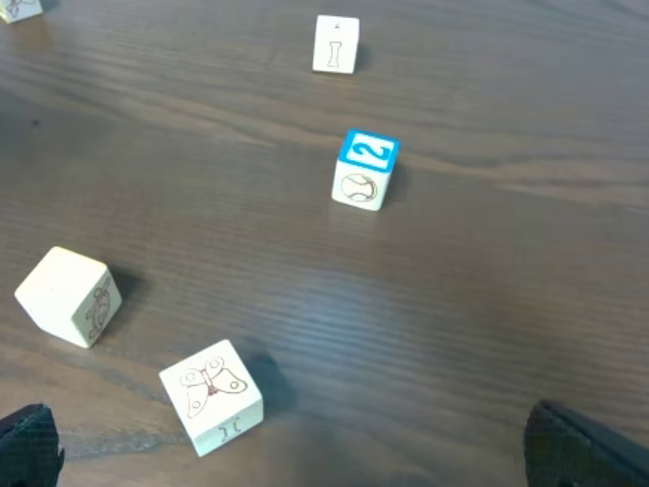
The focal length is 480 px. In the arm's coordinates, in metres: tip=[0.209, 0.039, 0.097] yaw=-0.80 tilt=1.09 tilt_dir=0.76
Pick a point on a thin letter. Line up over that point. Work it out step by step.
Thin letter: pixel (336, 45)
Where the gripper would land: below the picture
Gap right in the picture ≈ 0.036 m
Gap up in the picture ≈ 0.304 m
Picture right, in the arm's axes = (cos(yaw), sin(yaw)) = (cos(-0.80), sin(-0.80)) = (0.697, -0.717)
Picture up, in the arm's axes = (-sin(yaw), cos(yaw)) = (0.717, 0.697)
Move = gap right × picture right + gap up × picture up = 0.036 × (0.697, -0.717) + 0.304 × (0.717, 0.697) = (0.243, 0.186) m
Goal = tip + move = (0.209, 0.039) + (0.243, 0.186) = (0.452, 0.225) m
Distance to move = √(0.243² + 0.186²) = 0.306 m
Lined up to begin with (within 0.02 m)? 0.306 ≥ 0.02, so no
